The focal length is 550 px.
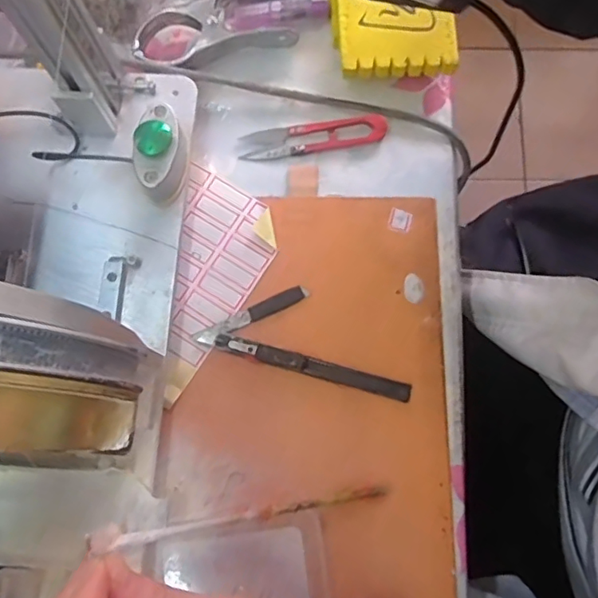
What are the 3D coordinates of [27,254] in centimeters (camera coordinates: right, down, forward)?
(-17.4, -2.8, 35.7)

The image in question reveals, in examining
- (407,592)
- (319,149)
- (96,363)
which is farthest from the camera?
(319,149)

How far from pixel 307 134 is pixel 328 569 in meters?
0.29

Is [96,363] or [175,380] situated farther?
[175,380]

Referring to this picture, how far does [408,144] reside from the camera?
395 millimetres

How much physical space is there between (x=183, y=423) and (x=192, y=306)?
0.08m

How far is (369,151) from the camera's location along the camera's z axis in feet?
1.30

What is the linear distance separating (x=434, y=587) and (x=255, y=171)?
0.958 ft

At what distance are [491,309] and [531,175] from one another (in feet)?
2.78

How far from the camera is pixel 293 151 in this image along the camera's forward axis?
39.3 cm

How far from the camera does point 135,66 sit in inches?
15.31

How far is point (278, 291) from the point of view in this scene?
0.37 m

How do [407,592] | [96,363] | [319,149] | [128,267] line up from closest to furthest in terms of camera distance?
[96,363]
[407,592]
[128,267]
[319,149]

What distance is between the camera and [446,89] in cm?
40.6

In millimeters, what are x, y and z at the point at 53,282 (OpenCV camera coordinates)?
(-157, -10, 354)

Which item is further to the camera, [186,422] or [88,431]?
[186,422]

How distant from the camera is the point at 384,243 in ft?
1.23

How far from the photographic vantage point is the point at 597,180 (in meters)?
0.48

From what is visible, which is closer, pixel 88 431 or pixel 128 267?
pixel 88 431

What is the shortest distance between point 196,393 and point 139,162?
0.487 ft

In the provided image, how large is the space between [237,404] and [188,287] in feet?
0.28

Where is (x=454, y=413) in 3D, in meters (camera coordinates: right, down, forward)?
(0.099, 0.073, 0.349)

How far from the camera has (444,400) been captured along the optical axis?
34.9 centimetres
